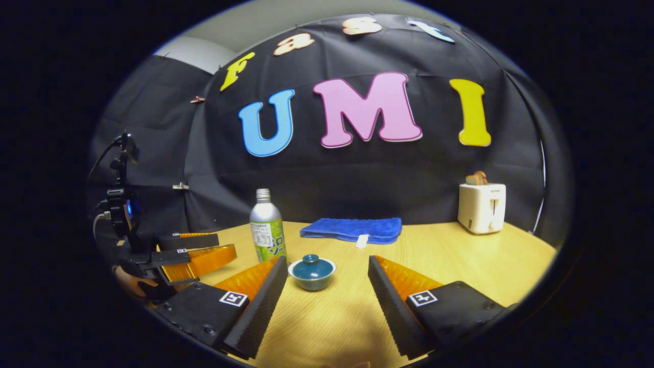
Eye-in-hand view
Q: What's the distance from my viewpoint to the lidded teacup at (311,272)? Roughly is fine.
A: 23 cm
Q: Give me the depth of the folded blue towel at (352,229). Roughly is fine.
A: 54 cm
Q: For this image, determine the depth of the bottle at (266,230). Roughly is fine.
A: 27 cm
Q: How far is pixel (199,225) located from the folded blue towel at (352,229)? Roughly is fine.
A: 96 cm
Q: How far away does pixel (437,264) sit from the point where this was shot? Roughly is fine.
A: 26 cm
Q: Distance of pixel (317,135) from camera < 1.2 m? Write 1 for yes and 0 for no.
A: 1
